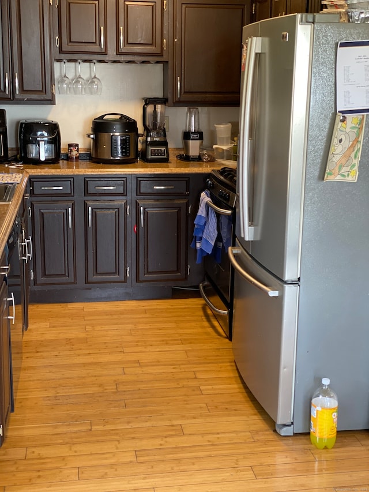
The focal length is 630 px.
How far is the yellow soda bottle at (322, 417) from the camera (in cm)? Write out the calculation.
Opposite edges: (325, 377), (322, 449)
Actual size ≈ 29.9 cm
Apparent size = √((325 − 322)² + (449 − 377)²) = 72 px
Depth = focal length × actual size / apparent size = 630 × 29.9 / 72 = 261.6 cm
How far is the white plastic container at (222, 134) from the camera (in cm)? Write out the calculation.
Opposite edges: (223, 123), (223, 146)
Actual size ≈ 16.4 cm
Apparent size = 146 − 123 = 23 px
Depth = focal length × actual size / apparent size = 630 × 16.4 / 23 = 449.2 cm
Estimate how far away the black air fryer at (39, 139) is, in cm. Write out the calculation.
Opposite edges: (39, 119), (39, 164)
Actual size ≈ 30.5 cm
Apparent size = 164 − 119 = 45 px
Depth = focal length × actual size / apparent size = 630 × 30.5 / 45 = 427.0 cm
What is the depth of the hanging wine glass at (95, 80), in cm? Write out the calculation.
Opposite edges: (93, 61), (96, 95)
Actual size ≈ 24.8 cm
Apparent size = √((96 − 93)² + (95 − 61)²) = 34 px
Depth = focal length × actual size / apparent size = 630 × 24.8 / 34 = 459.5 cm
